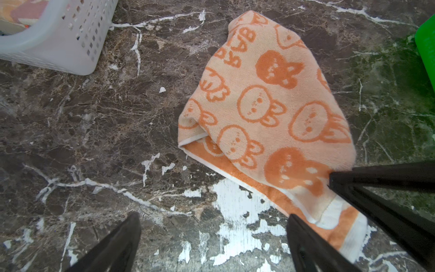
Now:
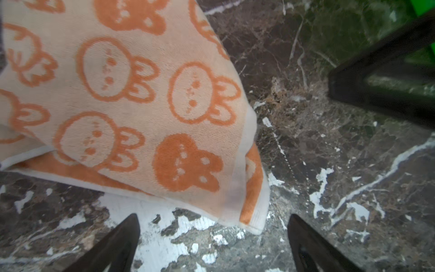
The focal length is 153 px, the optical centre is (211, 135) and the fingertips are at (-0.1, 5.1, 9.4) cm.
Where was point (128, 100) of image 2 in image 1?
[260, 124]
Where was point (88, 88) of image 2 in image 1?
[239, 111]
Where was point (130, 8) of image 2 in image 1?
[275, 72]
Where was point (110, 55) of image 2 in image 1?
[260, 96]
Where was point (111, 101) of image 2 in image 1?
[250, 122]
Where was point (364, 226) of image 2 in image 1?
out of view
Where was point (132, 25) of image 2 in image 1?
[275, 82]
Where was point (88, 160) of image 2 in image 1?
[231, 154]
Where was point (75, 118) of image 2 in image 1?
[228, 127]
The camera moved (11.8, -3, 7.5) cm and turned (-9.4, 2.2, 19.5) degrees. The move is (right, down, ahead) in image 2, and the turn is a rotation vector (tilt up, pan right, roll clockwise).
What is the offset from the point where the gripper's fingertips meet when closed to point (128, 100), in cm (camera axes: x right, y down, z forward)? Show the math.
Match in image 1: (260, 124)
Lens distortion: small
Without the rotation = (260, 124) rotated by (9.4, -2.2, -19.5) degrees = (244, 84)
Parallax in x = 244 - 128 = 116 px
Pixels from centre = 244 - 211 = 33 px
Depth = (focal length × move right - pixels from centre × move ahead) / parallax = (153 × 11.8 - 33 × 7.5) / 116 = (1805.4 - 247.5) / 116 = 1557.9 / 116 = 13.4 cm
Right of the camera ≈ -7.3 cm
Down from the camera ≈ -2.9 cm
From the fingertips = (right, down, depth) - fingertips = (-7.3, -2.9, 13.4) - (-0.1, 5.1, 9.4) = (-7.2, -8.0, 4.0) cm
If I closed now, would that point be between the fingertips? no
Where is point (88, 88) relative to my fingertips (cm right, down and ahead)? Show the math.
Match in image 1: (239, 111)
Lens distortion: small
Without the rotation = (239, 111) rotated by (9.4, -2.2, -19.5) degrees = (220, 78)
Parallax in x = 220 - 88 = 132 px
Pixels from centre = 220 - 211 = 9 px
Depth = (focal length × move right - pixels from centre × move ahead) / parallax = (153 × 11.8 - 9 × 7.5) / 132 = (1805.4 - 67.5) / 132 = 1737.9 / 132 = 13.2 cm
Right of the camera ≈ -10.6 cm
Down from the camera ≈ -3.9 cm
From the fingertips = (right, down, depth) - fingertips = (-10.6, -3.9, 13.2) - (-0.1, 5.1, 9.4) = (-10.5, -9.0, 3.8) cm
If I closed now, would that point be between the fingertips? no
